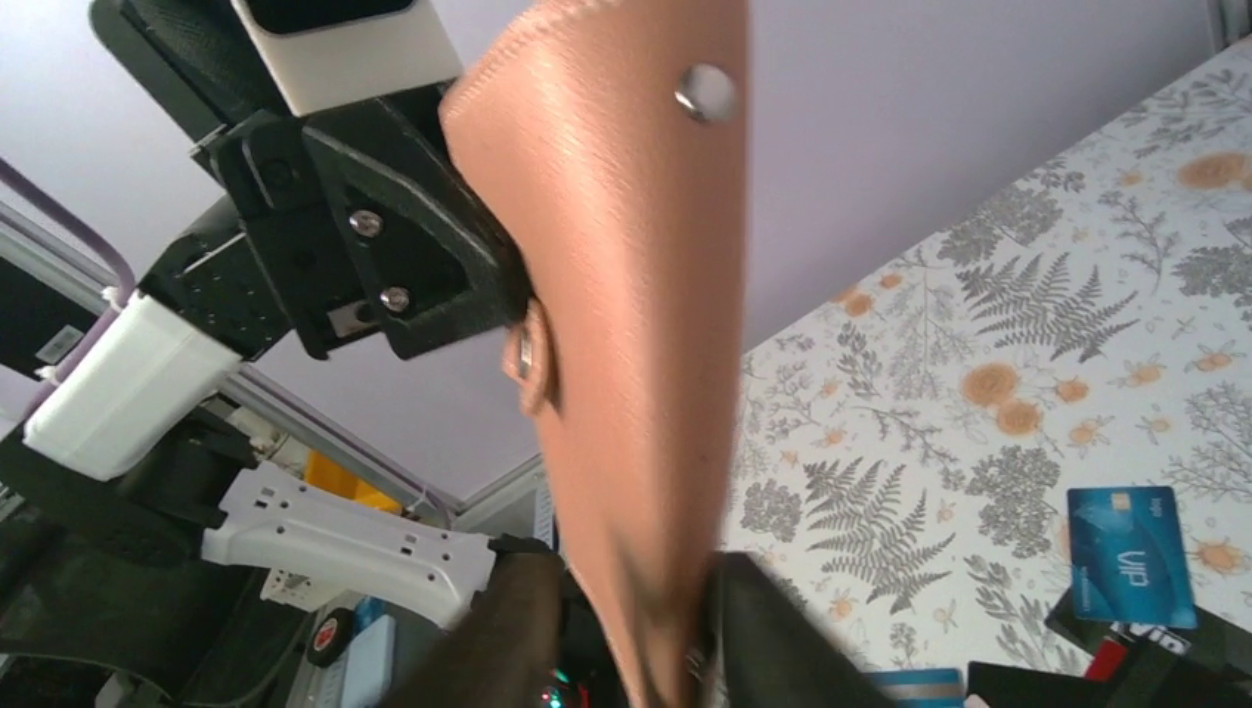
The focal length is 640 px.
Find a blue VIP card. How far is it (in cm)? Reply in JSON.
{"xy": [1133, 581], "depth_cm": 36.0}
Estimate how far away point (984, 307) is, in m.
0.548
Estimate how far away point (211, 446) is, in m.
0.420
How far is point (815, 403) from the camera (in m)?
0.602
